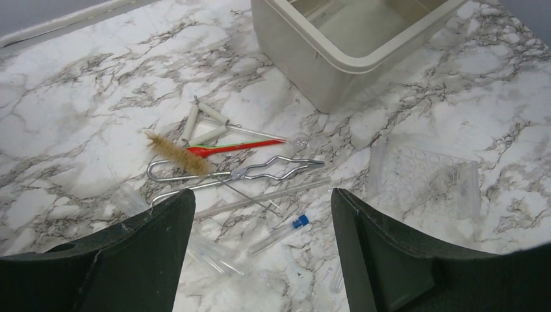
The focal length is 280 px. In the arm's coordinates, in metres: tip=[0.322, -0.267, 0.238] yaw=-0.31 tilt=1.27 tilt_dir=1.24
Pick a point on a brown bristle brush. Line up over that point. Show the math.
Brown bristle brush: pixel (190, 162)
Where the gripper would land: (259, 243)
Error right in the picture ≈ -0.092 m
Error up in the picture ≈ 0.098 m
Picture right, in the arm's axes = (cos(yaw), sin(yaw)) = (cos(-0.31), sin(-0.31)) = (0.952, -0.305)
Picture up, in the arm's axes = (-sin(yaw), cos(yaw)) = (0.305, 0.952)
Move = error right × picture right + error up × picture up = -0.092 × (0.952, -0.305) + 0.098 × (0.305, 0.952) = (-0.058, 0.121) m
Target = tip + move = (0.322, -0.267) + (-0.058, 0.121) = (0.264, -0.146) m
Distance to move = √((-0.058)² + 0.121²) = 0.134 m
Lined up to begin with (within 0.02 m)? 0.134 ≥ 0.02, so no
